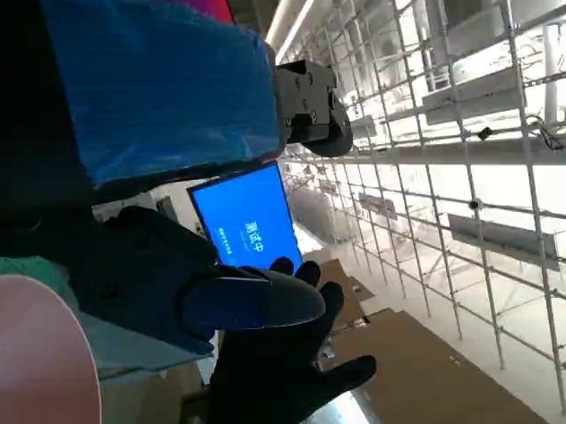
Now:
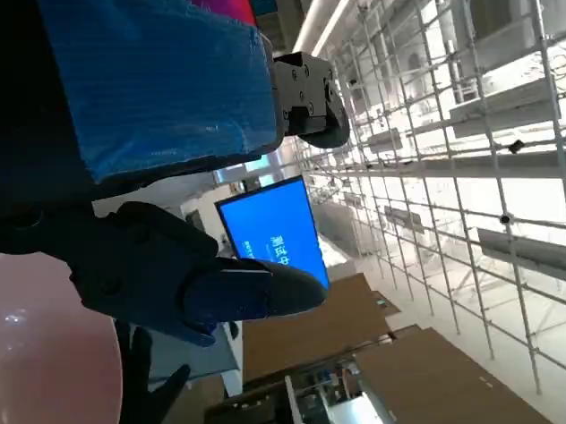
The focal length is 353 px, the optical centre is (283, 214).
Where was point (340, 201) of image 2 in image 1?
[315, 188]
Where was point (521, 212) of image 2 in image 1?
[489, 198]
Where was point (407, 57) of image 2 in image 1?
[381, 44]
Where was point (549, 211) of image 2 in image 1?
[515, 196]
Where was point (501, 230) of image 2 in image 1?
[470, 215]
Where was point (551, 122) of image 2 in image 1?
[517, 111]
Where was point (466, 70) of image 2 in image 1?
[438, 57]
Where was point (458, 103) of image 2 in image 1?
[430, 90]
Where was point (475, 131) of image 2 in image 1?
[446, 118]
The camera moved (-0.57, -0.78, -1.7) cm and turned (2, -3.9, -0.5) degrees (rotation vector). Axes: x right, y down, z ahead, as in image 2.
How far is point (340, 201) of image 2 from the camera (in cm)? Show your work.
Same point in image 1: (315, 188)
Lens distortion: small
Corrected for the turn = (315, 188) rotated by (-2, 3.9, 0.5) degrees = (340, 201)
Parallax in x = 340 - 340 = 0 px, too small to triangulate
Depth by eye ≈ 647.5 cm
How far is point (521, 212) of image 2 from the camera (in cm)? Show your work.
Same point in image 1: (489, 198)
Lens distortion: small
Corrected for the turn = (489, 198) rotated by (-2, 3.9, 0.5) degrees = (522, 212)
Parallax in x = 522 - 521 = 1 px, too small to triangulate
Depth by eye ≈ 302.6 cm
